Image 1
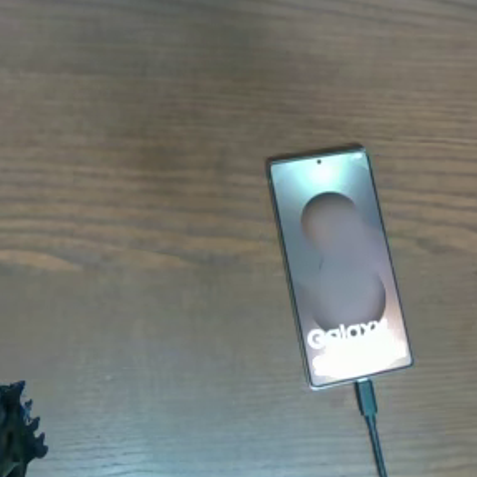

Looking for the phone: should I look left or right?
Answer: Right
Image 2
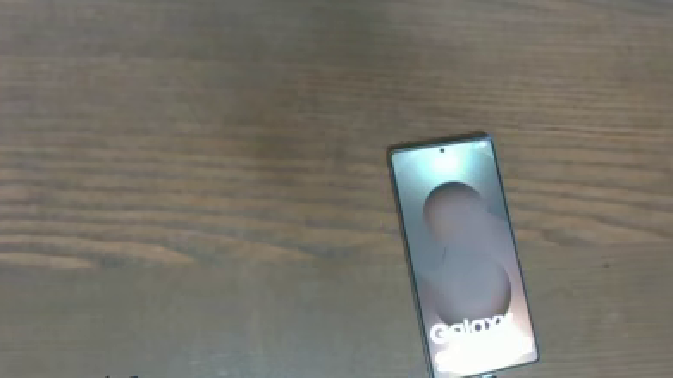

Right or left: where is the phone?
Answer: Right
